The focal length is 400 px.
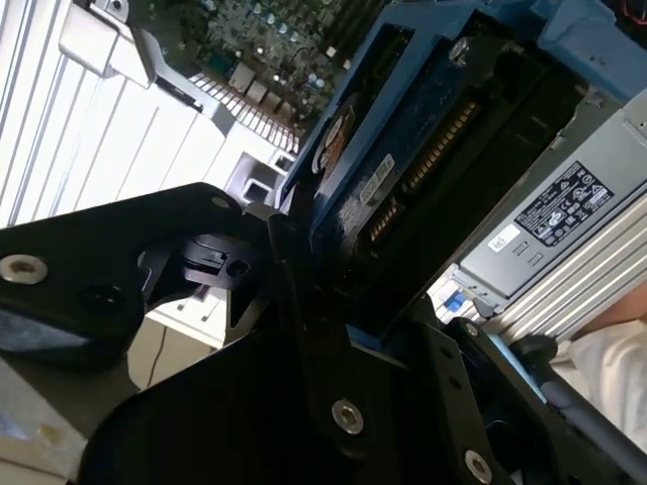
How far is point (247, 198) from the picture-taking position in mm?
457

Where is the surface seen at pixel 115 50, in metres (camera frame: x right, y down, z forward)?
(-0.138, -0.130, 0.261)

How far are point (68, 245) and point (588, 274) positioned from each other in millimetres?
658

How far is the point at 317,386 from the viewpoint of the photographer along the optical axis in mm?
66

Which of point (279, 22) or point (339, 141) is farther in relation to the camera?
point (279, 22)

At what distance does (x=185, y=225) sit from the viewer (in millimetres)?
90

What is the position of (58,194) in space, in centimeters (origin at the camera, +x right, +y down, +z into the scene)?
(-33.4, -6.5, 49.6)

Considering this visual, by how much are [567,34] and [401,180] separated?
0.041 meters

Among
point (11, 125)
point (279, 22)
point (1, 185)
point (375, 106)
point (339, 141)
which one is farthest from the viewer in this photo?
point (1, 185)

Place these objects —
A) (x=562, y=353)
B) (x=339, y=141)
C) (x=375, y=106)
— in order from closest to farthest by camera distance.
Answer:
(x=375, y=106)
(x=339, y=141)
(x=562, y=353)

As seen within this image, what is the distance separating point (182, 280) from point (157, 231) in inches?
0.73

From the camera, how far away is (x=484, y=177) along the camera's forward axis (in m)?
0.088

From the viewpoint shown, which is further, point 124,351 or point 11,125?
point 11,125

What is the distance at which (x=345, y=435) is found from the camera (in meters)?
0.061

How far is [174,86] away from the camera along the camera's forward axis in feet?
0.951

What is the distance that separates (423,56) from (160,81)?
24.4 centimetres

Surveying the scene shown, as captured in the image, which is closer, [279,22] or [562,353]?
[279,22]

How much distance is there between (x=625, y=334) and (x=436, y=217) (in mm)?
873

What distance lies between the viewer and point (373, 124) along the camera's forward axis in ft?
0.381

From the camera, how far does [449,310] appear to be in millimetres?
397

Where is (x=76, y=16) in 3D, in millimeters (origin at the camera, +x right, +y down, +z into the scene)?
(-156, -144, 249)

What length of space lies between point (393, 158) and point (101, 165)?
47.7 cm

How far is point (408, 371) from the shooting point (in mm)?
92
